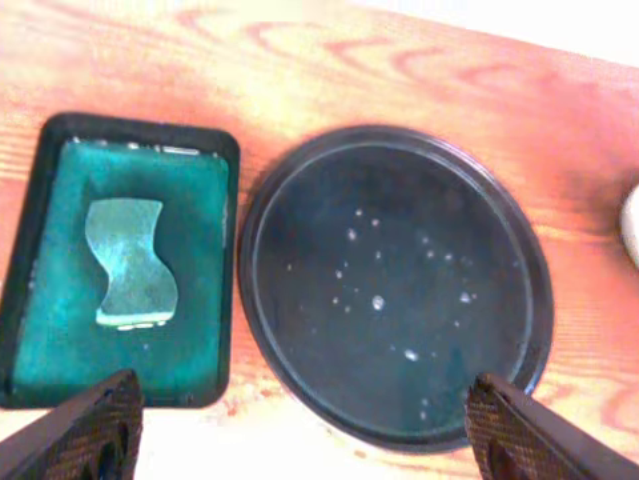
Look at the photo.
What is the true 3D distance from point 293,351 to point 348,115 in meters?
It's about 0.298 metres.
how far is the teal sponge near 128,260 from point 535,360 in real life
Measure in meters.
Just about 0.429 metres.
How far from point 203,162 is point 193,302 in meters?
0.152 metres
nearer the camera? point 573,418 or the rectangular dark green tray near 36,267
The rectangular dark green tray near 36,267 is closer to the camera.
